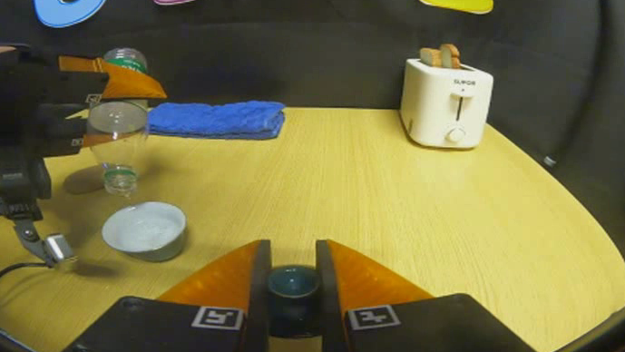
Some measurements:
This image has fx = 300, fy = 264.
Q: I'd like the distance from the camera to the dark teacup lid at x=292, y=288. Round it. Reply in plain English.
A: Its depth is about 4 inches.
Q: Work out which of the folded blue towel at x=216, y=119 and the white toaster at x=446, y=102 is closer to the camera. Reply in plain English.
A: It's the white toaster.
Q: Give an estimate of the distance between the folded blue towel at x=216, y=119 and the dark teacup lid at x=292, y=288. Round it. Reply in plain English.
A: 20 inches
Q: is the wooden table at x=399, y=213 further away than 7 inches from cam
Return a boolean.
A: True
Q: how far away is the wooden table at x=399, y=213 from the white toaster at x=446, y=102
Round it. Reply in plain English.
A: The distance is about 9 inches.
